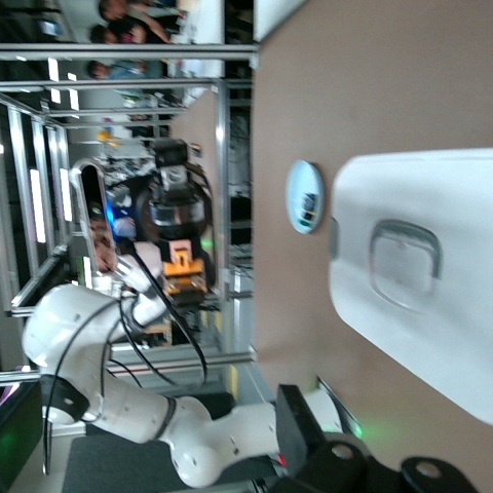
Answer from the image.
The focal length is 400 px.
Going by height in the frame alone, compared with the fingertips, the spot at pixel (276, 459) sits lower.
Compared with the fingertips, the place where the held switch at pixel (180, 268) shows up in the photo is higher.
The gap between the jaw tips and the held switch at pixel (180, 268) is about 0.238 meters.
